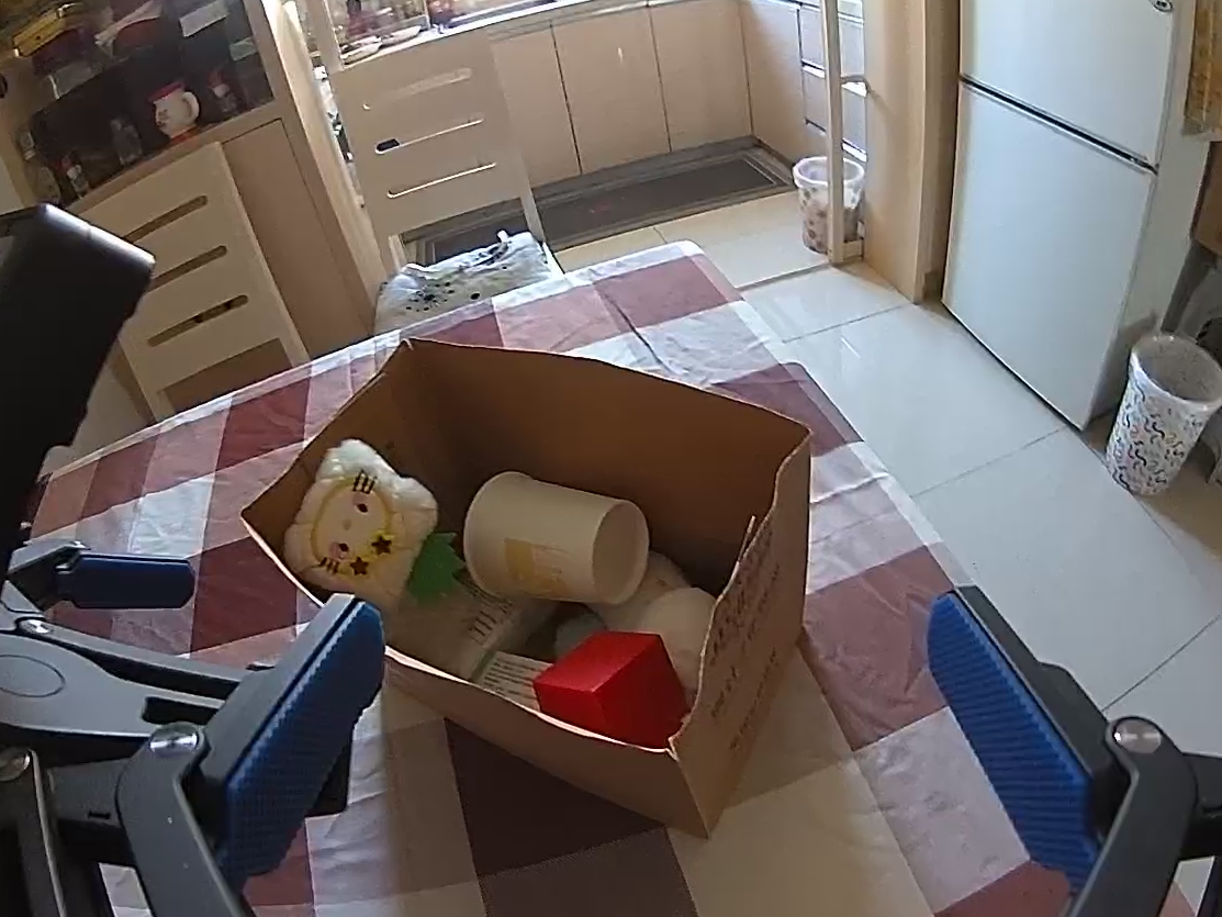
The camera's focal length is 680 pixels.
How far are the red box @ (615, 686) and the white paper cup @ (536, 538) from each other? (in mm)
about 94 mm
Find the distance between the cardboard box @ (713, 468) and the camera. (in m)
about 0.317 m
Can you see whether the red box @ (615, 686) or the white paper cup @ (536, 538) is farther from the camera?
the white paper cup
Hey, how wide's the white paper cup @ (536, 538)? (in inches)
about 2.2 in
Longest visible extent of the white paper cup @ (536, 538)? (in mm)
about 95 mm
